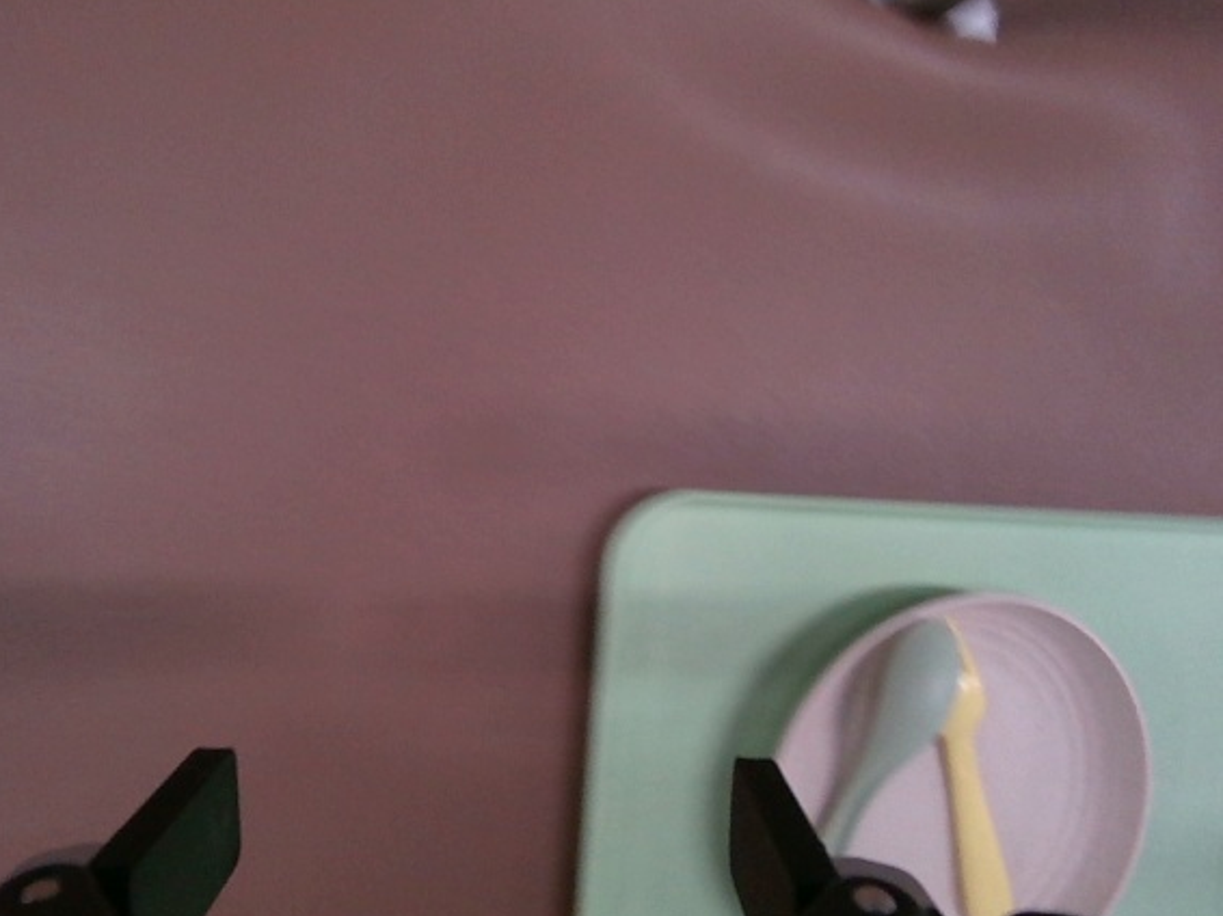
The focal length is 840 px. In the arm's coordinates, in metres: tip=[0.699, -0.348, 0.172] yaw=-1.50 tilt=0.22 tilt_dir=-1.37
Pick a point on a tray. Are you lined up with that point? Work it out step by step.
Tray: pixel (735, 595)
Spot straight below the gripper: (417, 618)
Gap right in the picture ~ 0.137 m
Gap up in the picture ~ 0.002 m
Picture right, in the arm's axes = (cos(yaw), sin(yaw)) = (cos(-1.50), sin(-1.50)) = (0.071, -0.997)
Picture up, in the arm's axes = (-sin(yaw), cos(yaw)) = (0.997, 0.071)
Move = gap right * picture right + gap up * picture up = 0.137 * (0.071, -0.997) + 0.002 * (0.997, 0.071) = (0.012, -0.136) m
New position = tip + move = (0.699, -0.348) + (0.012, -0.136) = (0.711, -0.484) m
Distance to move = sqrt(0.012**2 + (-0.136)**2) = 0.137 m
Lined up (within 0.02 m)? 0.137 >= 0.02, so no
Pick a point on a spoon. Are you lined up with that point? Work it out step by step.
Spoon: pixel (923, 670)
Spot straight below the gripper: (417, 618)
Gap right in the picture ~ 0.219 m
Gap up in the picture ~ -0.034 m
Picture right, in the arm's axes = (cos(yaw), sin(yaw)) = (cos(-1.50), sin(-1.50)) = (0.071, -0.997)
Picture up, in the arm's axes = (-sin(yaw), cos(yaw)) = (0.997, 0.071)
Move = gap right * picture right + gap up * picture up = 0.219 * (0.071, -0.997) + (-0.034) * (0.997, 0.071) = (-0.018, -0.221) m
New position = tip + move = (0.699, -0.348) + (-0.018, -0.221) = (0.681, -0.569) m
Distance to move = sqrt((-0.018)**2 + (-0.221)**2) = 0.222 m
Lined up (within 0.02 m)? 0.222 >= 0.02, so no
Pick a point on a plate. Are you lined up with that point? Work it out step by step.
Plate: pixel (1062, 735)
Spot straight below the gripper: (417, 618)
Gap right in the picture ~ 0.305 m
Gap up in the picture ~ -0.076 m
Picture right, in the arm's axes = (cos(yaw), sin(yaw)) = (cos(-1.50), sin(-1.50)) = (0.071, -0.997)
Picture up, in the arm's axes = (-sin(yaw), cos(yaw)) = (0.997, 0.071)
Move = gap right * picture right + gap up * picture up = 0.305 * (0.071, -0.997) + (-0.076) * (0.997, 0.071) = (-0.054, -0.309) m
New position = tip + move = (0.699, -0.348) + (-0.054, -0.309) = (0.645, -0.657) m
Distance to move = sqrt((-0.054)**2 + (-0.309)**2) = 0.314 m
Lined up (within 0.02 m)? 0.314 >= 0.02, so no
